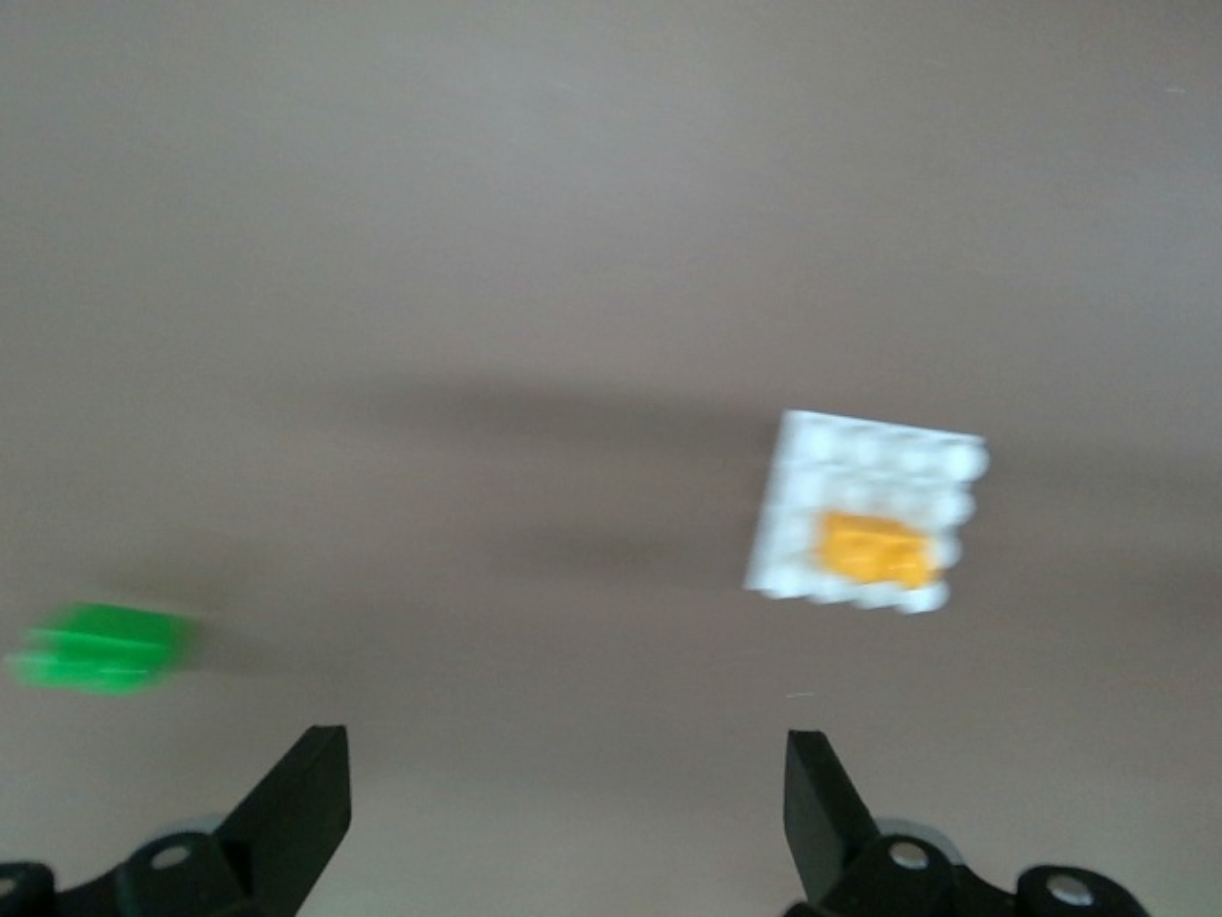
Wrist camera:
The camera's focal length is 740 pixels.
> Which direction, right or left from the camera's perspective, does the yellow block near (879, 549) travel if someone pushes it directly away from the green brick near (104, 646)?
right
> To get the yellow block near (879, 549) sliding away from the green brick near (104, 646), which side of it do I hit, right or left, camera view?
left
